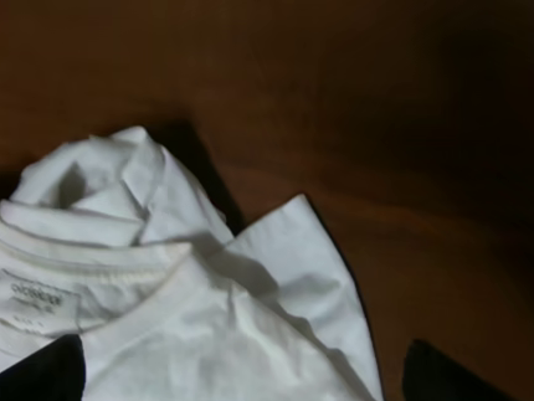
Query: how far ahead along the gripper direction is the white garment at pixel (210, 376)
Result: ~11.8 centimeters
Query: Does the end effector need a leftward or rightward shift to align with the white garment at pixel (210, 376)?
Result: left
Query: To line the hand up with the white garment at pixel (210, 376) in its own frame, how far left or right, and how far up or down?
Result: left by 2.2 centimeters, down by 12.3 centimeters
